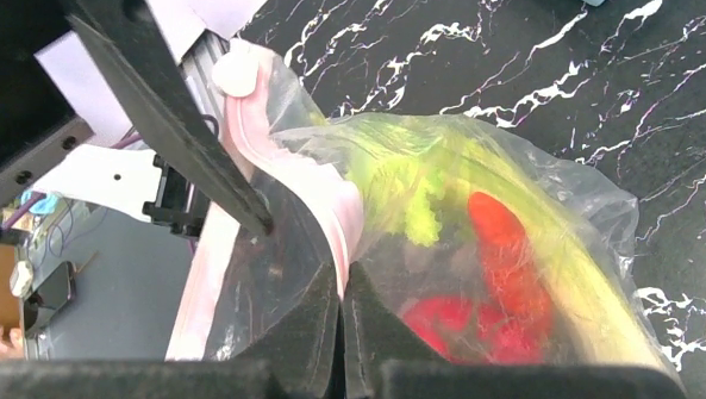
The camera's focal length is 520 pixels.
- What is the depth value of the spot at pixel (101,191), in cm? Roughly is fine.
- 46 centimeters
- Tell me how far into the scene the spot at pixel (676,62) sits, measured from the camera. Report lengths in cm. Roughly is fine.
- 40 centimeters
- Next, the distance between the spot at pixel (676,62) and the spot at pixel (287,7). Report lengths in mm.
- 463 millimeters
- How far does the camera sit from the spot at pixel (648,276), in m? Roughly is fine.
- 0.37 meters
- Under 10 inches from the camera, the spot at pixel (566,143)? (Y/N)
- N
